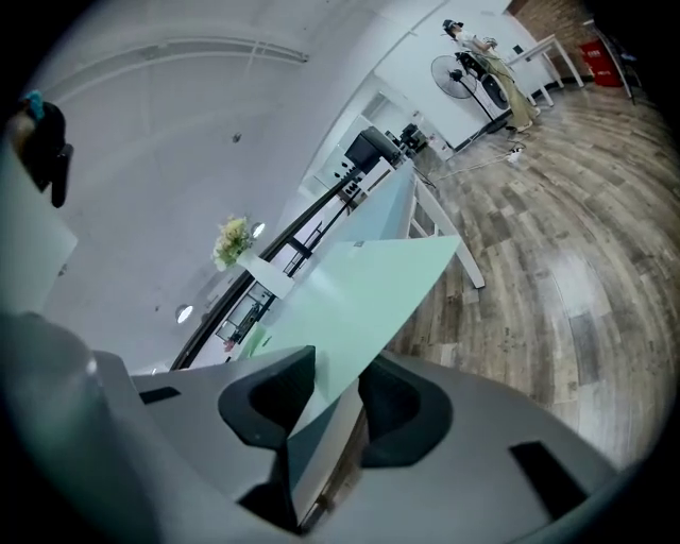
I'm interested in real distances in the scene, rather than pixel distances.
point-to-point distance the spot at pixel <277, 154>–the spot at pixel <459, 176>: 13.2 feet
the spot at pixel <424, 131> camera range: 8.5 feet
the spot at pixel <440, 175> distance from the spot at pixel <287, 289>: 9.5 feet
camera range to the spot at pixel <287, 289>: 2.0 feet
